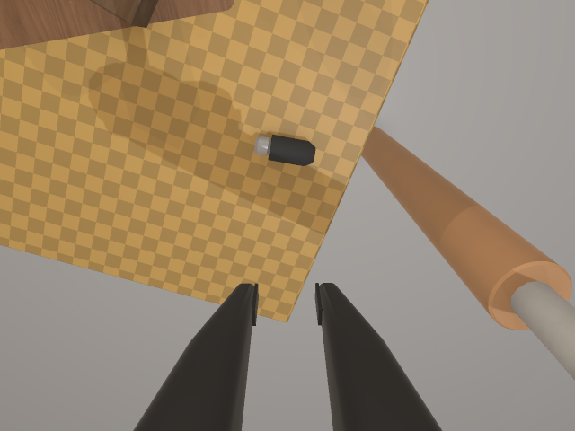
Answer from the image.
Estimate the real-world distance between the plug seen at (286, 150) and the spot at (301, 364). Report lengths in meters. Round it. 1.3 m
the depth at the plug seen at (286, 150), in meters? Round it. 0.3 m
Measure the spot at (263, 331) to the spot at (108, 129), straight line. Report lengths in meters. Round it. 1.2 m
